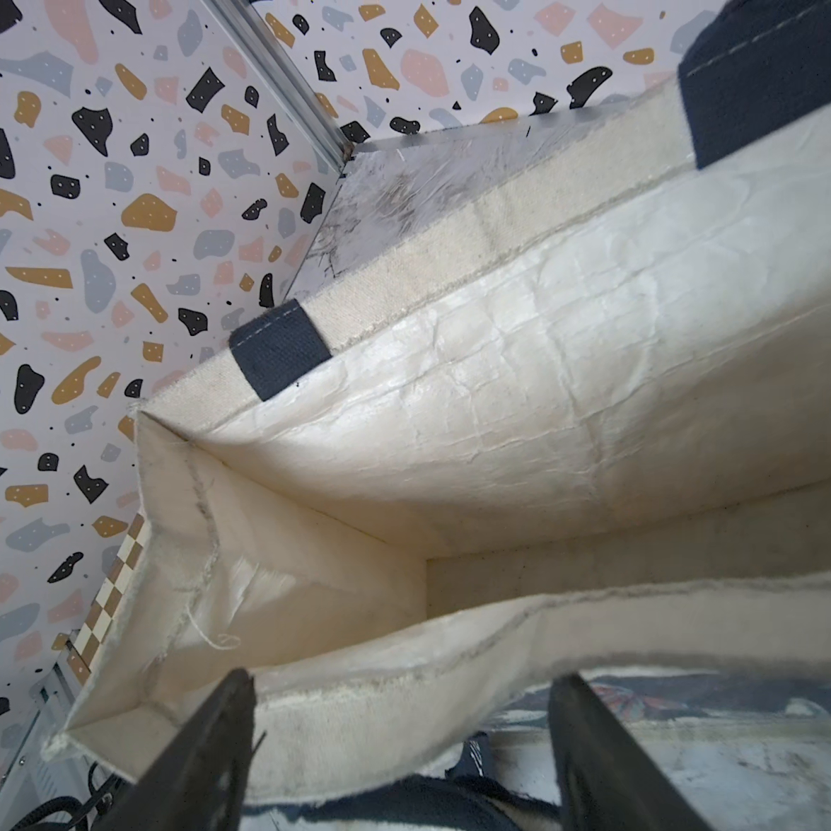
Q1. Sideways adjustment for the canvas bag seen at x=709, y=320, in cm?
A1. 11.4 cm to the right.

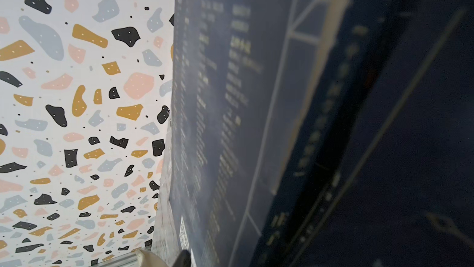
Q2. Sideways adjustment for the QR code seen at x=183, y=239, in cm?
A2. 3.2 cm to the left.

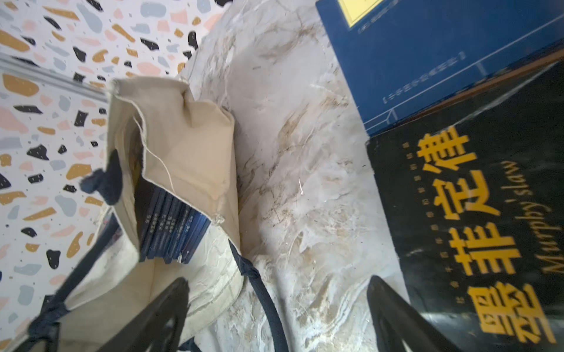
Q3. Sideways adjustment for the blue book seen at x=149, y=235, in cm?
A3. 20.8 cm to the left.

